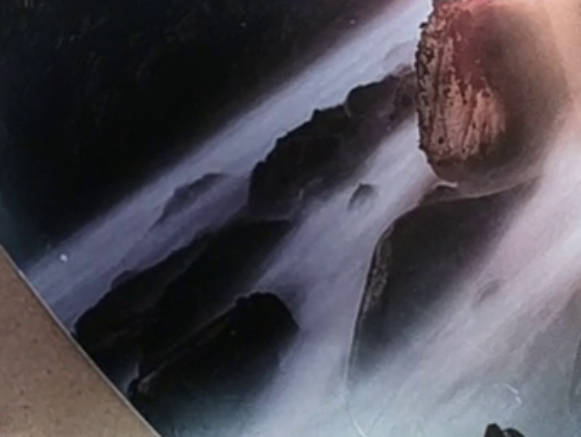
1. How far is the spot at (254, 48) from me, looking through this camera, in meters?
0.109
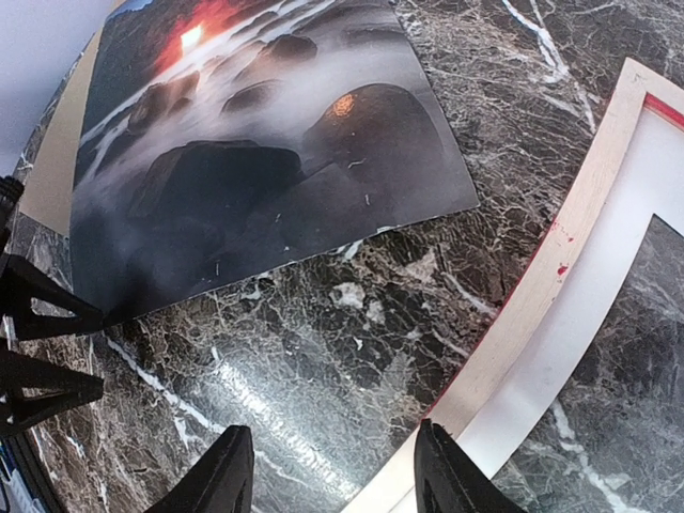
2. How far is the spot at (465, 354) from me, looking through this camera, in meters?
0.145
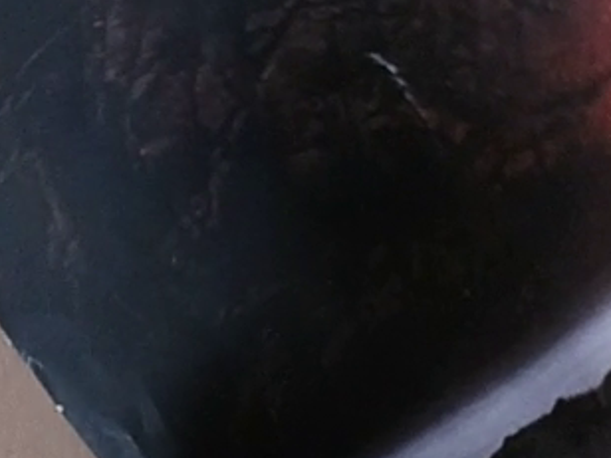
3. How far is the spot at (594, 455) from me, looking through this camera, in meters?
0.095
